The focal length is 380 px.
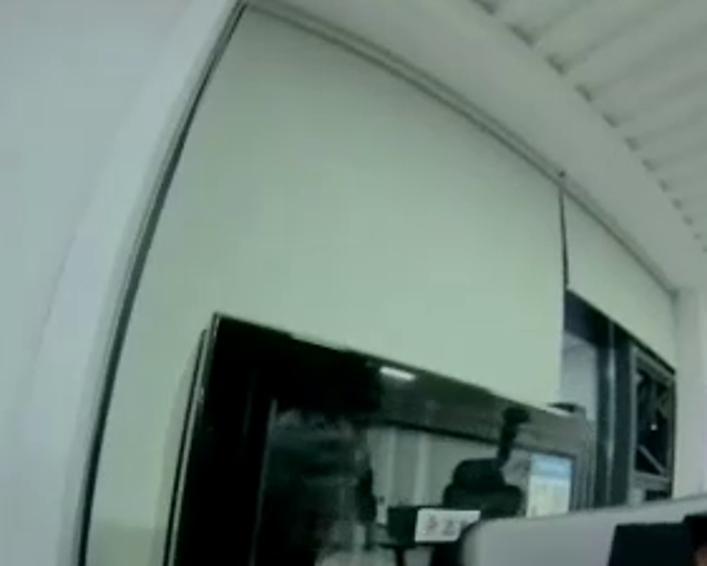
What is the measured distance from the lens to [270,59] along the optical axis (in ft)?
4.33

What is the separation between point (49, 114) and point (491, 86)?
1725mm

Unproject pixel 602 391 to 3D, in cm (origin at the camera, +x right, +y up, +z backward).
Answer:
(162.0, -59.4, -219.2)

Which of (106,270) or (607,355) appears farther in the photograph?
(607,355)

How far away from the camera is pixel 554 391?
1.56 m

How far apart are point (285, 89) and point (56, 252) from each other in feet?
3.11

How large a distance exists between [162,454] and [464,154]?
1612 millimetres

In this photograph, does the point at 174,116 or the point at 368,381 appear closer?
the point at 368,381

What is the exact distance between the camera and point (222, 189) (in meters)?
1.04

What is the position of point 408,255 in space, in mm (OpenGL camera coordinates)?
(183, 95, -1310)

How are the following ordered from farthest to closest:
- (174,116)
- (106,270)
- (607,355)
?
1. (607,355)
2. (174,116)
3. (106,270)

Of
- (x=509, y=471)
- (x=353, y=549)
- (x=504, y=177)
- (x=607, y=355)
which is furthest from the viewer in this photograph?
(x=607, y=355)

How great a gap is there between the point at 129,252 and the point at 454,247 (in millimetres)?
1087

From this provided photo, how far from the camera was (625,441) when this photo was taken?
199.5 cm

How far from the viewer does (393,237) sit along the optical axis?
1.30 metres

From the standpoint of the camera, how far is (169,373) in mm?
792

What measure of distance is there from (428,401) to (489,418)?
0.207 feet

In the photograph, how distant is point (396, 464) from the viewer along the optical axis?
225 mm

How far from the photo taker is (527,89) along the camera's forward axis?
177.6 cm

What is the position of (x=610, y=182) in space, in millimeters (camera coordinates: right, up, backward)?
(1500, 669, -2156)

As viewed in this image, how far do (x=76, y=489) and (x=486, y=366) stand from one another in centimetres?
132.5

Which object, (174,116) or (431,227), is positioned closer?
(174,116)

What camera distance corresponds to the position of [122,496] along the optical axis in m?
0.63
